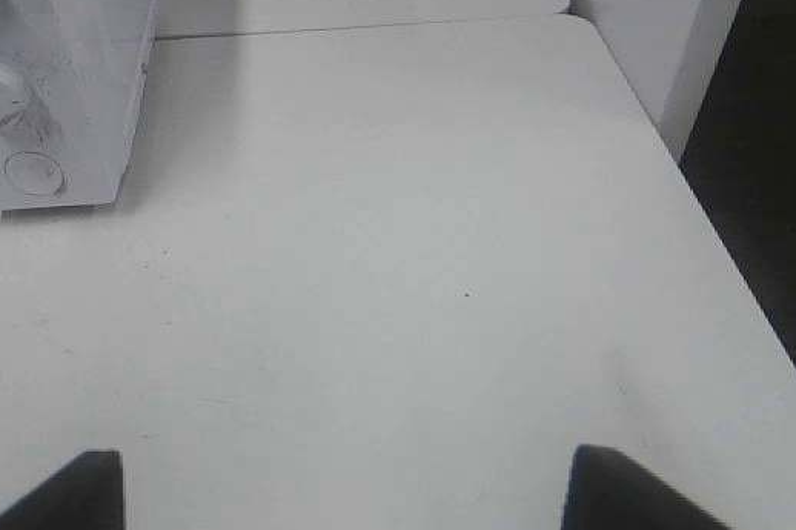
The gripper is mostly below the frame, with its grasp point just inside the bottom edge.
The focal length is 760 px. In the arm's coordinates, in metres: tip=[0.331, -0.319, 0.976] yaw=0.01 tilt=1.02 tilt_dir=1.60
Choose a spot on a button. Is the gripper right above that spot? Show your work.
Button: pixel (34, 172)
Spot straight below the gripper: below the picture
Gap right in the picture ≈ -0.198 m
Gap up in the picture ≈ 0.323 m
Picture right, in the arm's axes = (cos(yaw), sin(yaw)) = (cos(0.01), sin(0.01)) = (1.000, 0.010)
Picture up, in the arm's axes = (-sin(yaw), cos(yaw)) = (-0.010, 1.000)
Move = gap right × picture right + gap up × picture up = -0.198 × (1.000, 0.010) + 0.323 × (-0.010, 1.000) = (-0.201, 0.321) m
Target = tip + move = (0.331, -0.319) + (-0.201, 0.321) = (0.130, 0.002) m
Length of the move = √((-0.201)² + 0.321²) = 0.379 m
Lined up (within 0.02 m)? 0.379 ≥ 0.02, so no
